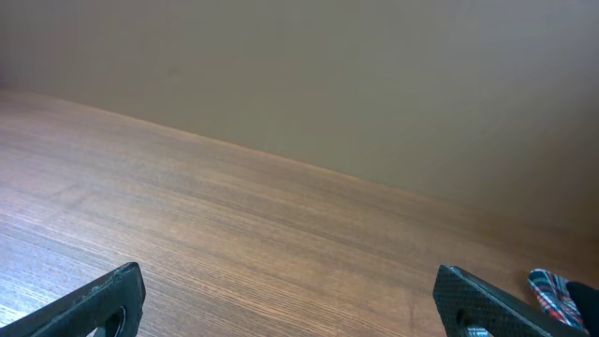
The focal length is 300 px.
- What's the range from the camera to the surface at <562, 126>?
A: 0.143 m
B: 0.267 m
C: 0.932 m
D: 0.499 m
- D: 0.499 m
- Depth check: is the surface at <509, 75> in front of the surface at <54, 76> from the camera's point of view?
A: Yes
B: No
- A: Yes
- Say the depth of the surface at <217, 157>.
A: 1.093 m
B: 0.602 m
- B: 0.602 m
